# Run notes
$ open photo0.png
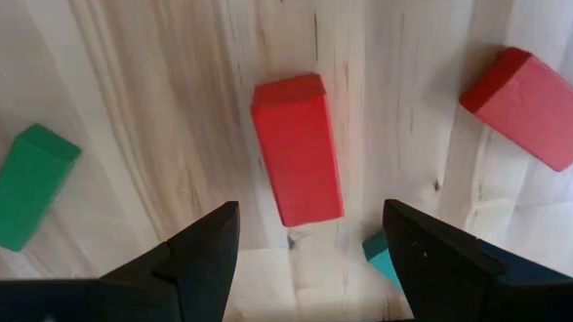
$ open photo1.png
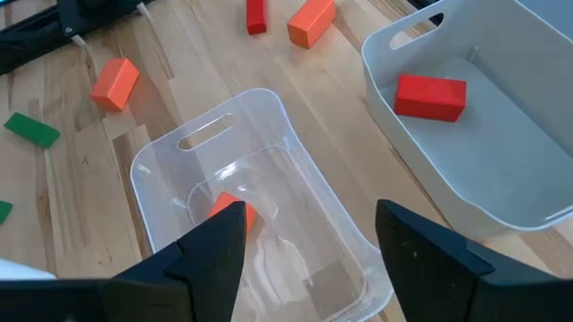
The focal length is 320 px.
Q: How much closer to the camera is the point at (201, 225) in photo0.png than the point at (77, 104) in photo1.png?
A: 331mm.
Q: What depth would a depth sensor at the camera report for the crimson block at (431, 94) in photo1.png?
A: 296mm.
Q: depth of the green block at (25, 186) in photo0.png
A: 158mm.
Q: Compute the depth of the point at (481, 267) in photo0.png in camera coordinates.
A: 62mm.
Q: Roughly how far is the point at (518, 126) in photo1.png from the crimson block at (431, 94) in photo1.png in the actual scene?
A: 91mm.
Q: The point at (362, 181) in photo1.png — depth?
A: 307mm.
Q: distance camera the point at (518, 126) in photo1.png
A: 301mm.
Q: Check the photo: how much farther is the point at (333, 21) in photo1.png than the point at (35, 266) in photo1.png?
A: 79mm.
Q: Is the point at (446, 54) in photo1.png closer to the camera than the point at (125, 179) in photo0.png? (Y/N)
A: N.
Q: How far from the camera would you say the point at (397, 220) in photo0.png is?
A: 94mm.
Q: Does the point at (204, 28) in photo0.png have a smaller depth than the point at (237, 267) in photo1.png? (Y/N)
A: N.
